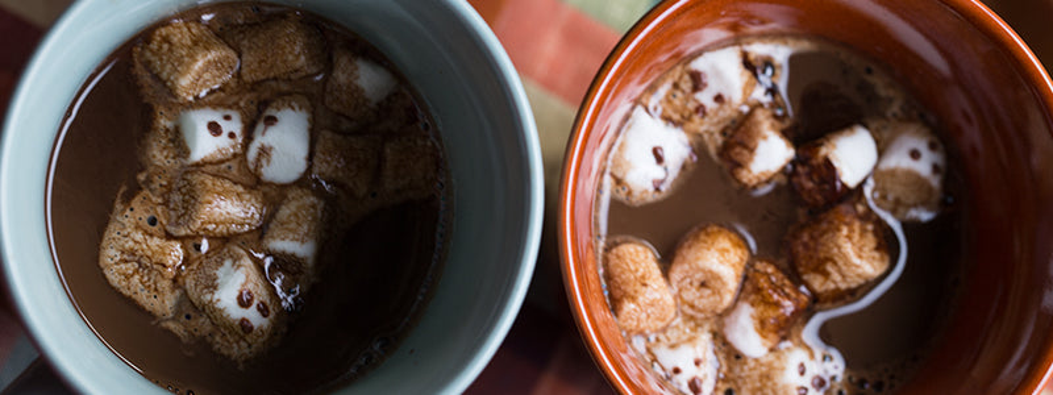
lens-to-white marshmallow near (915, 162) distance ... 6.6 inches
shallower of the spot at (690, 215) and the marshmallow with eyes near (236, 298) ... The marshmallow with eyes near (236, 298)
estimated depth of the spot at (803, 325) ... 6.5 inches
the spot at (987, 116) depth value ... 6.3 inches
measured depth of the spot at (331, 204) ... 5.8 inches
3D dist the white marshmallow near (915, 162) to the marshmallow with eyes near (236, 298) ... 4.4 inches
